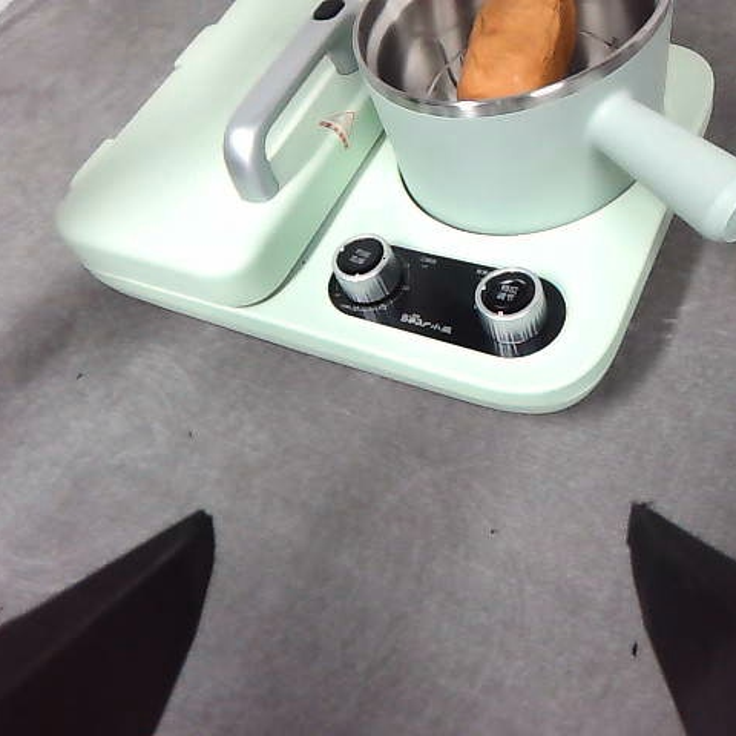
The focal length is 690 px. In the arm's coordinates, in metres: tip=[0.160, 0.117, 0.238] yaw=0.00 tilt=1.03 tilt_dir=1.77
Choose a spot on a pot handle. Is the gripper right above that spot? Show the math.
Pot handle: pixel (716, 192)
Where the gripper would land: (579, 730)
Offset right in the image ≈ 0.091 m
Offset up in the image ≈ 0.171 m
Image right, in the arm's axes = (cos(yaw), sin(yaw)) = (cos(0.00), sin(0.00)) = (1.000, 0.000)
Image up, in the arm's axes = (-sin(yaw), cos(yaw)) = (0.000, 1.000)
Move = offset right × image right + offset up × image up = 0.091 × (1.000, 0.000) + 0.171 × (0.000, 1.000) = (0.091, 0.171) m
New position = tip + move = (0.160, 0.117) + (0.091, 0.171) = (0.251, 0.288) m
Length of the move = √(0.091² + 0.171²) = 0.194 m
Lined up (within 0.02 m)? 0.194 ≥ 0.02, so no
